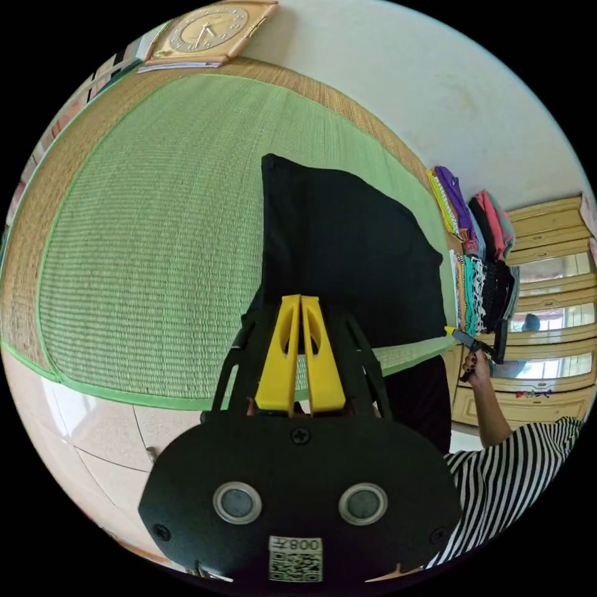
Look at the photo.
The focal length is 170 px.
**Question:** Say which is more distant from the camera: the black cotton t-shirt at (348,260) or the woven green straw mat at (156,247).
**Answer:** Of the black cotton t-shirt at (348,260) and the woven green straw mat at (156,247), the more distant from the viewpoint is the black cotton t-shirt.

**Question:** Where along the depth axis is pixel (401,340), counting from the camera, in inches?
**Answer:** The depth of pixel (401,340) is 13.9 in.

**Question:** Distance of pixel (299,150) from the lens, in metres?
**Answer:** Looking through the camera, pixel (299,150) is about 0.267 m away.

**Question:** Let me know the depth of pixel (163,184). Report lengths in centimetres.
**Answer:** Measured from the camera, pixel (163,184) is 15.9 cm away.

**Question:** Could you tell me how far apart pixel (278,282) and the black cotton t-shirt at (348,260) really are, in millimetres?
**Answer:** Between pixel (278,282) and the black cotton t-shirt at (348,260), the distance is 133 mm.

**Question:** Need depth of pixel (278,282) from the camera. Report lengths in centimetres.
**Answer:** The distance from the camera to pixel (278,282) is 22.3 cm.

